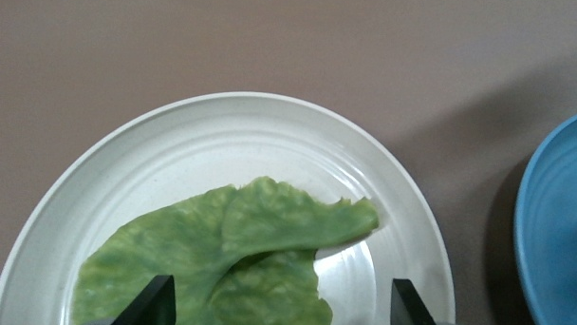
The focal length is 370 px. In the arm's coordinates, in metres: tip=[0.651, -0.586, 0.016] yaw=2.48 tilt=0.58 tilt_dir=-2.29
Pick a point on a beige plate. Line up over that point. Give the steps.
Beige plate: at (237, 129)
Spot straight below the gripper: (284, 299)
Error right in the picture ≈ -0.028 m
Error up in the picture ≈ 0.093 m
Picture right, in the arm's axes = (cos(yaw), sin(yaw)) = (cos(2.48), sin(2.48)) = (-0.789, 0.614)
Picture up, in the arm's axes = (-sin(yaw), cos(yaw)) = (-0.614, -0.789)
Move = error right × picture right + error up × picture up = -0.028 × (-0.789, 0.614) + 0.093 × (-0.614, -0.789) = (-0.035, -0.091) m
New position = tip + move = (0.651, -0.586) + (-0.035, -0.091) = (0.616, -0.677) m
Length of the move = √((-0.035)² + (-0.091)²) = 0.097 m
Lined up before the move (within 0.02 m)? 0.097 ≥ 0.02, so no
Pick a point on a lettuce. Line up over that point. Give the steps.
Lettuce: at (228, 277)
Spot straight below the gripper: (284, 299)
Error right in the picture ≈ -0.027 m
Error up in the picture ≈ 0.010 m
Picture right, in the arm's axes = (cos(yaw), sin(yaw)) = (cos(2.48), sin(2.48)) = (-0.789, 0.614)
Picture up, in the arm's axes = (-sin(yaw), cos(yaw)) = (-0.614, -0.789)
Move = error right × picture right + error up × picture up = -0.027 × (-0.789, 0.614) + 0.010 × (-0.614, -0.789) = (0.015, -0.024) m
New position = tip + move = (0.651, -0.586) + (0.015, -0.024) = (0.666, -0.610) m
Length of the move = √(0.015² + (-0.024)²) = 0.028 m
Lined up before the move (within 0.02 m)? 0.028 ≥ 0.02, so no
